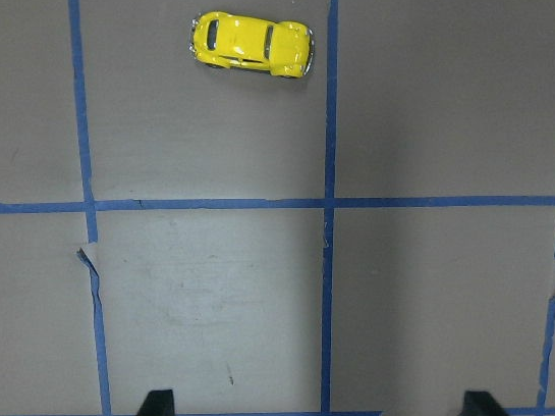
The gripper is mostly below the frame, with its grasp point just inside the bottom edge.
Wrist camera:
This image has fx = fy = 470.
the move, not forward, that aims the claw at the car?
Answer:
5.8 cm to the left, 20.0 cm up
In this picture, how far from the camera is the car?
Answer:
42.2 cm
